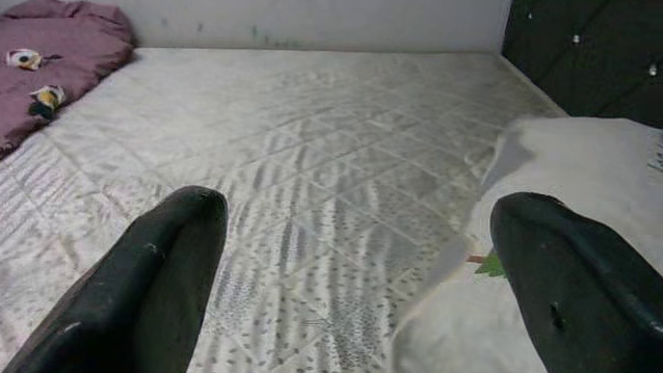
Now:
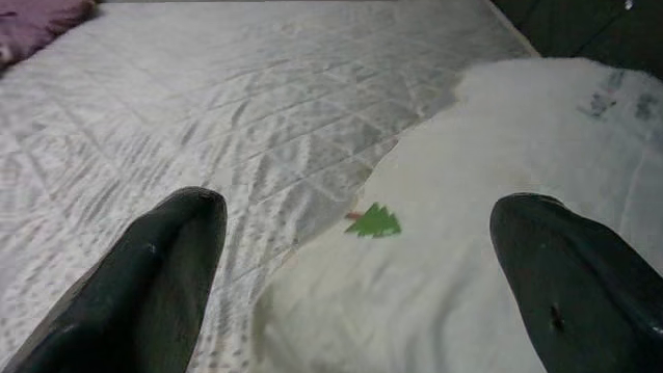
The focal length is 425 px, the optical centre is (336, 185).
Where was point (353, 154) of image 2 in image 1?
[418, 199]
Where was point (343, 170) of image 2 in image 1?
[414, 215]
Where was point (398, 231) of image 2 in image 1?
hidden
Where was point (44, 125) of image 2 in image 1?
[114, 166]
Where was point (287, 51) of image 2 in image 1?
[328, 99]
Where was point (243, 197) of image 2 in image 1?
[328, 239]
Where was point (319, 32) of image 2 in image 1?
[353, 82]
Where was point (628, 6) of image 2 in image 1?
[653, 73]
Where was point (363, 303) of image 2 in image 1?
[511, 336]
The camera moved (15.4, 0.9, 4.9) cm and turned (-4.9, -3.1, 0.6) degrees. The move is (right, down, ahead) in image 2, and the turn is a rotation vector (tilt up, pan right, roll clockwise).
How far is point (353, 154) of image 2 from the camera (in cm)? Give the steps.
Match in image 1: (418, 199)
Lens distortion: small
Corrected for the turn = (418, 199) rotated by (4.9, 3.1, -0.6) degrees = (442, 162)
Disparity in x = 442 - 353 = 89 px
Pixels from centre = 442 - 336 = 106 px
Depth = (focal length · move right - pixels from centre · move ahead) / disparity = (425 · 15.4 - 106 · 4.9) / 89 = (6545 - 519.4) / 89 = 6025.6 / 89 = 67.7 cm
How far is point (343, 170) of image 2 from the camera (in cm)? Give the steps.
Match in image 1: (414, 215)
Lens distortion: small
Corrected for the turn = (414, 215) rotated by (4.9, 3.1, -0.6) degrees = (438, 178)
Disparity in x = 438 - 343 = 95 px
Pixels from centre = 438 - 336 = 102 px
Depth = (focal length · move right - pixels from centre · move ahead) / disparity = (425 · 15.4 - 102 · 4.9) / 95 = (6545 - 499.8) / 95 = 6045.2 / 95 = 63.6 cm
